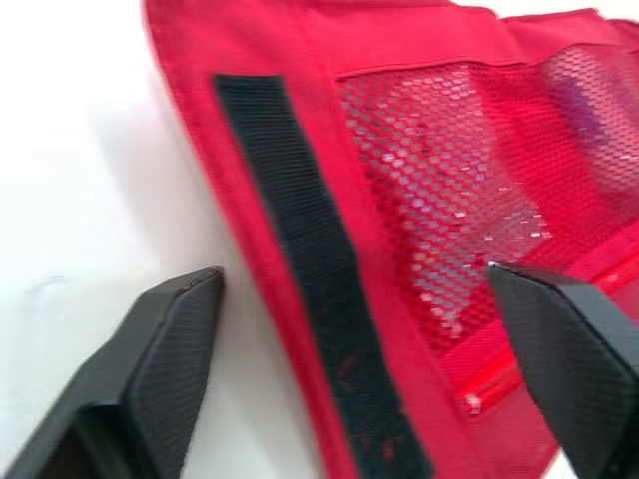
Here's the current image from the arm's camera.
In terms of distance to the camera, which is greater: the point at 436,224 or the strip at 311,269? Use a full sentence.
Answer: In this photo, of the point at 436,224 and the strip at 311,269, the more distant one is the point at 436,224.
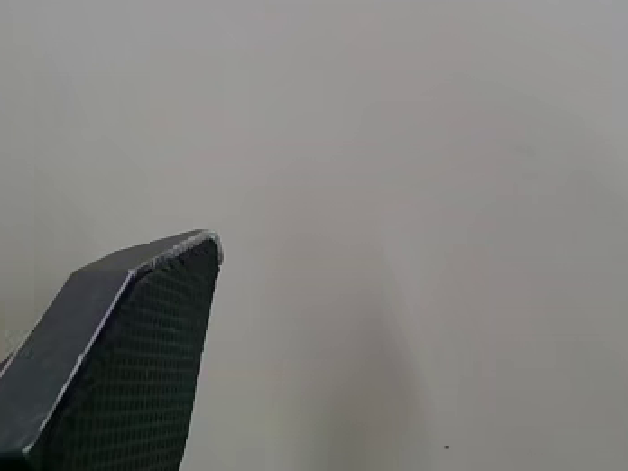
In terms of distance to the camera, which is greater: the point at 177,314 or the point at 293,452? Use a full sentence.
Answer: In this photo, of the point at 177,314 and the point at 293,452, the more distant one is the point at 293,452.
